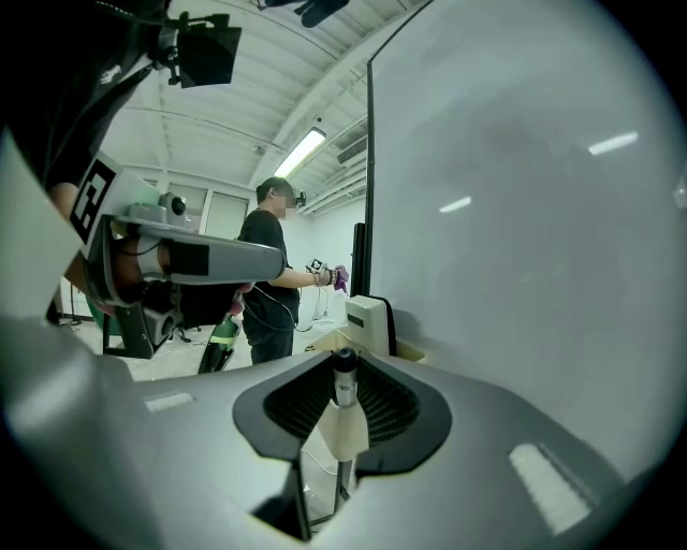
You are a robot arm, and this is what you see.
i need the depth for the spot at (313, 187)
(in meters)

3.26 m

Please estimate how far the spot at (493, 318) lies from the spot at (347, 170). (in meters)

2.92 m

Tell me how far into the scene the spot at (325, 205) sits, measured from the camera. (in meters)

3.73 m

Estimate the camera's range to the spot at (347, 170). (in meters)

2.44 m

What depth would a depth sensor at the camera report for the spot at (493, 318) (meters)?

0.11 m

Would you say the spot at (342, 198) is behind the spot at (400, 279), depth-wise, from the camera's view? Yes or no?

Yes

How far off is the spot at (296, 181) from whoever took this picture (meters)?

3.00 m

